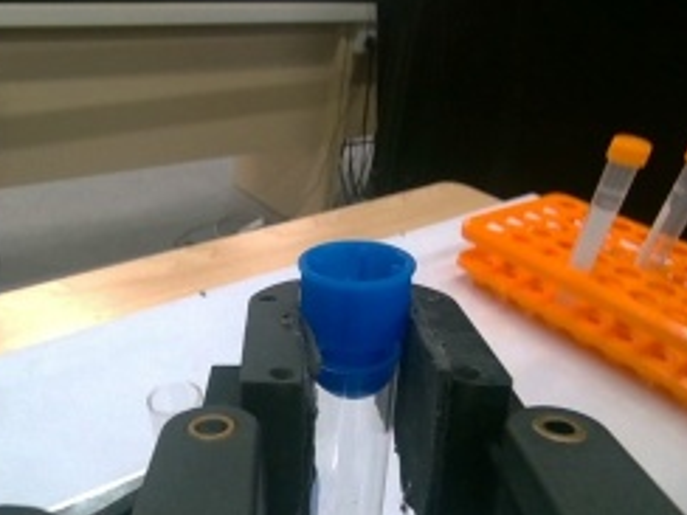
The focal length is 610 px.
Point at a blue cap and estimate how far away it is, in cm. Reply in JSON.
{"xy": [336, 285], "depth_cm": 9.4}
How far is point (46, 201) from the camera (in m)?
2.139
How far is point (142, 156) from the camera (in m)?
1.586
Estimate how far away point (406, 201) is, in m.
0.645
